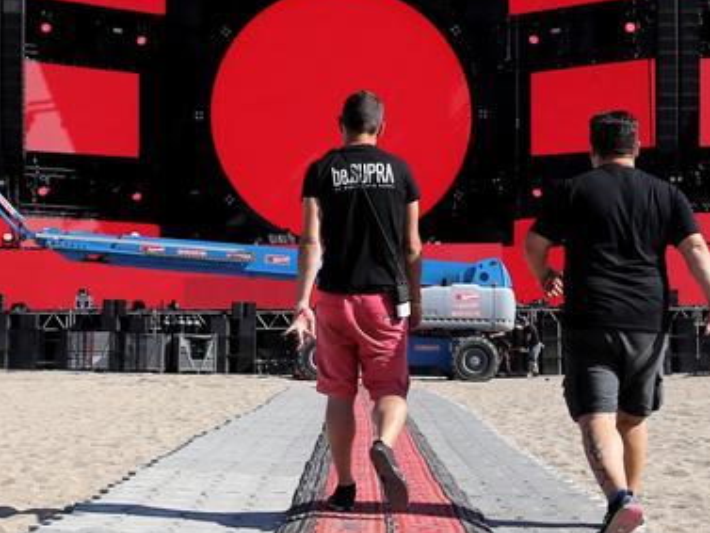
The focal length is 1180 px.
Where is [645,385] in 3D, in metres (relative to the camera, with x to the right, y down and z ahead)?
(0.93, 0.38, 3.76)

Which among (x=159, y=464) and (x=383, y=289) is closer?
(x=383, y=289)

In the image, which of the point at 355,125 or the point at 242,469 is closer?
the point at 355,125

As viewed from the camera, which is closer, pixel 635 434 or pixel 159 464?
pixel 635 434

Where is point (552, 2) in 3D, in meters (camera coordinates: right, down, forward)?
(3.75, -5.01, 22.12)

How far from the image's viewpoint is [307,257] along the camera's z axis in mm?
3903

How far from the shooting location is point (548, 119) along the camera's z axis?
22.0 m

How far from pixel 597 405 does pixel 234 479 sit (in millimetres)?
2160

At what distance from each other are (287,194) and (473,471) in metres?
16.4

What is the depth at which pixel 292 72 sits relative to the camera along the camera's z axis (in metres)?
22.0

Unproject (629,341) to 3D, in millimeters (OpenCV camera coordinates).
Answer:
(872, 236, 3734)

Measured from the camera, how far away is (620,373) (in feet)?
12.3

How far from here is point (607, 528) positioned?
3.61 metres

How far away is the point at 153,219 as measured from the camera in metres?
22.2

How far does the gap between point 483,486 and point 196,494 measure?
121 centimetres

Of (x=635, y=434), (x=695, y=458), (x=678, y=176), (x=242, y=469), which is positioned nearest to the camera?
(x=635, y=434)

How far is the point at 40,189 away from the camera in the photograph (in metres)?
21.4

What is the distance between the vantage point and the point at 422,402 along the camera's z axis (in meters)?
11.9

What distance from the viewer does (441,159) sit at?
21.9 metres

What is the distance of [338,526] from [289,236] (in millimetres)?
18009

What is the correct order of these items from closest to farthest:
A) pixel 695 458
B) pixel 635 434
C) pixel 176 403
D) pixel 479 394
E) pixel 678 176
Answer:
pixel 635 434 → pixel 695 458 → pixel 176 403 → pixel 479 394 → pixel 678 176

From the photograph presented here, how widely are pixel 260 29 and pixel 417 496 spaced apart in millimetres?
18434

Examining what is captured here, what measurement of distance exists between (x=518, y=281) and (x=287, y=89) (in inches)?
222
